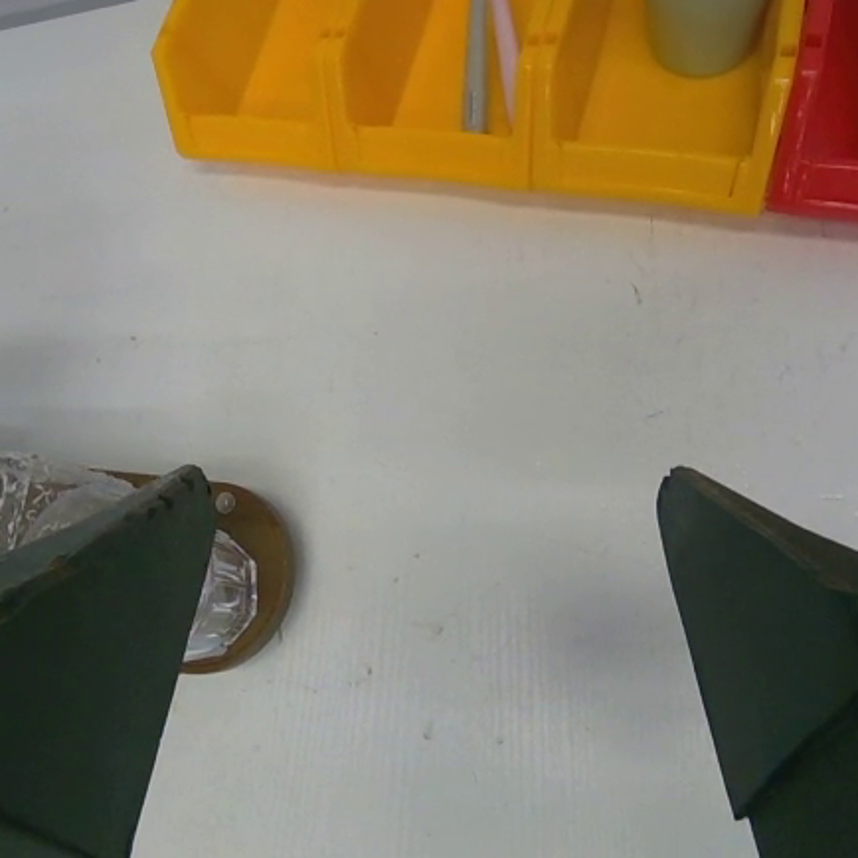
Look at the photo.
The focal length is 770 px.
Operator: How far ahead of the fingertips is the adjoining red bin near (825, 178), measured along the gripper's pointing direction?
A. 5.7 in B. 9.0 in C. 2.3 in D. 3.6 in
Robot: B
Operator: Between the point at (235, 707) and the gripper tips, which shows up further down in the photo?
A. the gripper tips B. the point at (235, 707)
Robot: B
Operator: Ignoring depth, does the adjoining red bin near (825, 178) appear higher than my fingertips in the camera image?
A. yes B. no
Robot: A
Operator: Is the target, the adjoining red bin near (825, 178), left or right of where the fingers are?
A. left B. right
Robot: B
